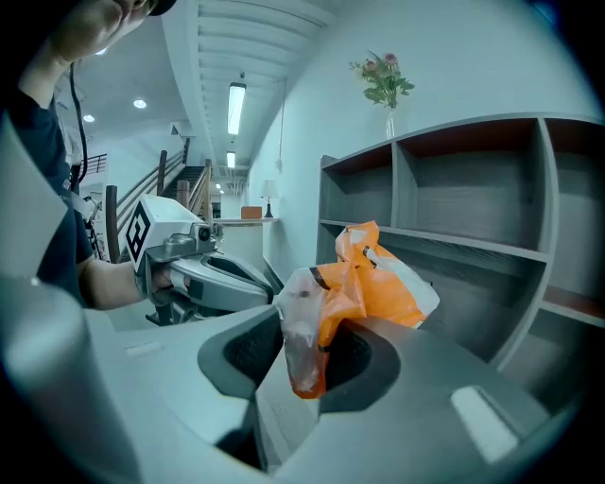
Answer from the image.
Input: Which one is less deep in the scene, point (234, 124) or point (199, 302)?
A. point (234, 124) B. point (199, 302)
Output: B.
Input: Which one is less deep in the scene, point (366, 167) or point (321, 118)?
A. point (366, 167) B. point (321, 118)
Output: A.
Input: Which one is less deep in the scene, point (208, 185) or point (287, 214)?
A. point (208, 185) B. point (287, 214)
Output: B.
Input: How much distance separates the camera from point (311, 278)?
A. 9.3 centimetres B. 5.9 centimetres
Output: A.
